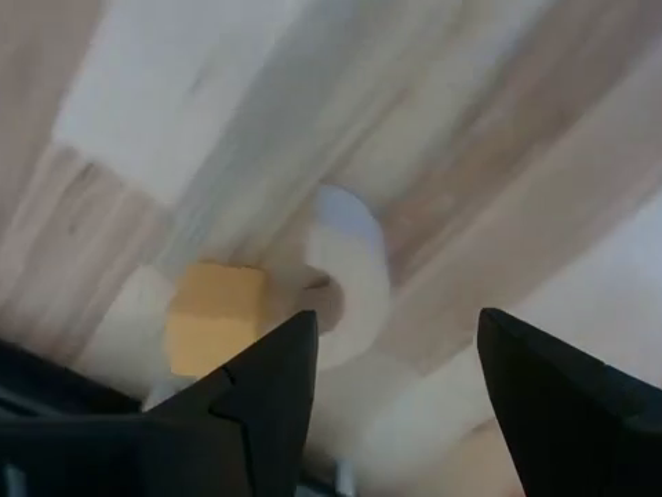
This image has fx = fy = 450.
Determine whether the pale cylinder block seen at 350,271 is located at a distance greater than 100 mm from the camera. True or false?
True
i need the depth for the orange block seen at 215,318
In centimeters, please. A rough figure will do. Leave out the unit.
15
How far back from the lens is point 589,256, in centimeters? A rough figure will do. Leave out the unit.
17
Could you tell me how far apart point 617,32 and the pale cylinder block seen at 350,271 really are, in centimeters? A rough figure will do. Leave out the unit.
11
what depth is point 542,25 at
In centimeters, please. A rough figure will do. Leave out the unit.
13
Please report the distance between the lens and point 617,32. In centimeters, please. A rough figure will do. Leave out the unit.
13
